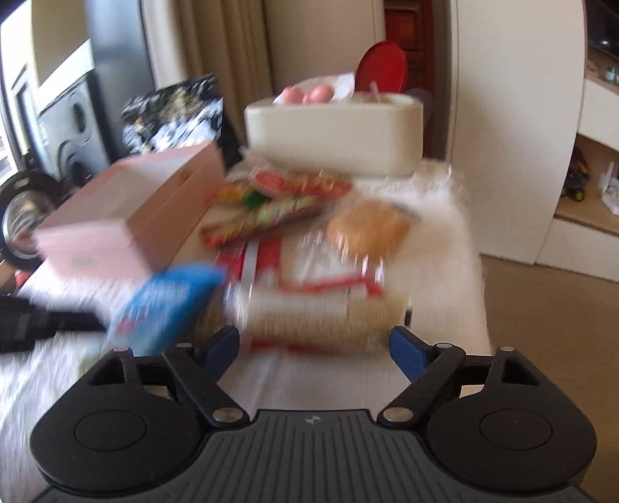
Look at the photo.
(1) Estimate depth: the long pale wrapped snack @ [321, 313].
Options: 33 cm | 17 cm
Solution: 17 cm
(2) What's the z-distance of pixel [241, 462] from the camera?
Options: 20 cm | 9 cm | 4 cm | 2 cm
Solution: 4 cm
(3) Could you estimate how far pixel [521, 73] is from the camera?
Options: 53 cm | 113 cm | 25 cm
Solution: 53 cm
